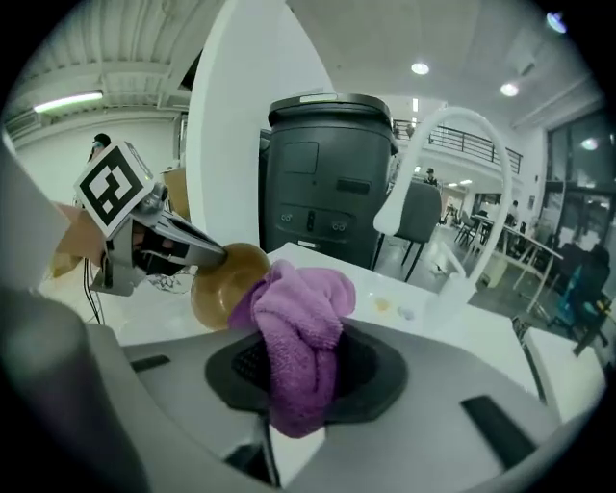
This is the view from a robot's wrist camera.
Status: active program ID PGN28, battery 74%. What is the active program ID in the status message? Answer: The active program ID is PGN28.
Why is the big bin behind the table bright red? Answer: It isn't red; it's dark grey.
Check whether the distance from the camera to the surface at (352,280) exceeds 5.7 in. Answer: Yes.
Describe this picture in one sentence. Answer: A gripper holds a purple cloth over a white work surface, with a second robot gripper at a brownish bowl, a white curved faucet and a large dark bin nearby in an open workspace.
The bowl @ (218,286) — depth? (in inches) Just the number. Answer: 7.1
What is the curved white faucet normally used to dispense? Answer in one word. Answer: Water
